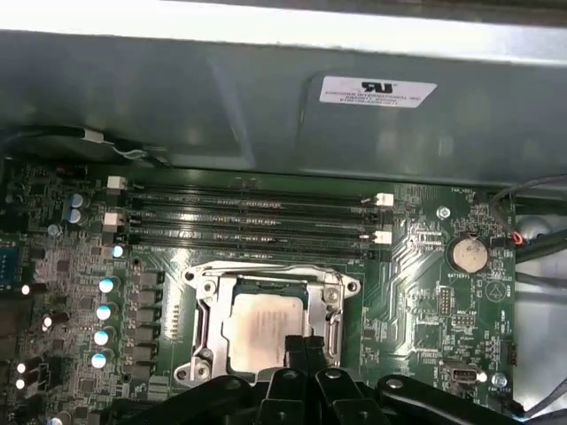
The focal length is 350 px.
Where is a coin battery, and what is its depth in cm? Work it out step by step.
Pixel: (466, 257)
Edges: (454, 240), (482, 269)
Span in the image = sqrt((482 - 454)^2 + (269 - 240)^2) = 40 px
Real span: about 2.2 cm
Distance from the camera = focal length * real span / span in the image = 350 * 2.2 / 40 = 19.3 cm
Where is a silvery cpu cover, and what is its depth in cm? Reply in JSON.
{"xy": [206, 306], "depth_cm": 19.8}
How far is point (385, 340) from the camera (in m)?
0.20
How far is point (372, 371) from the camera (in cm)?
19.9
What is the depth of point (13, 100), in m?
0.13
